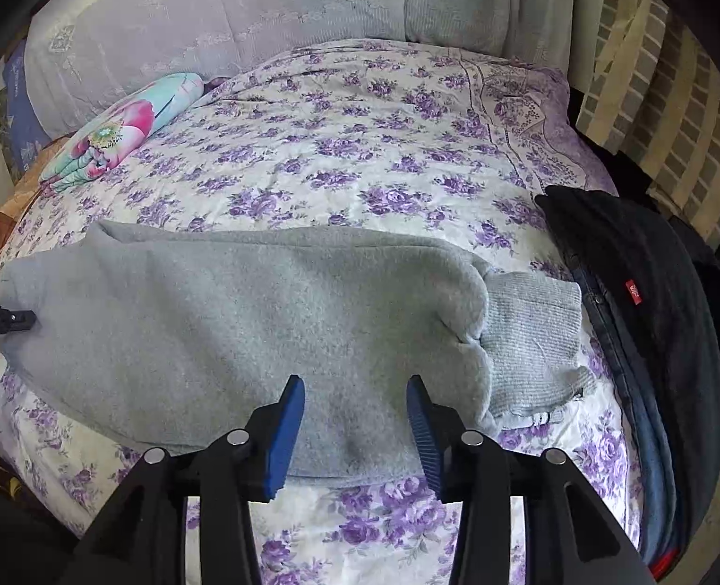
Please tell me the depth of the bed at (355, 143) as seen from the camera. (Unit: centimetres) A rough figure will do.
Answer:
Roughly 40 centimetres.
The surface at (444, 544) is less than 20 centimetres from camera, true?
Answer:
yes
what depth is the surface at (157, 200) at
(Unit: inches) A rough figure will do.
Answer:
Roughly 13 inches from the viewpoint.
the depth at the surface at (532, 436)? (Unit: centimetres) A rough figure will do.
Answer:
Close to 15 centimetres.
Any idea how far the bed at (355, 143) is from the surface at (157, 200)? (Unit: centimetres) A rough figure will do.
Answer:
Close to 30 centimetres.
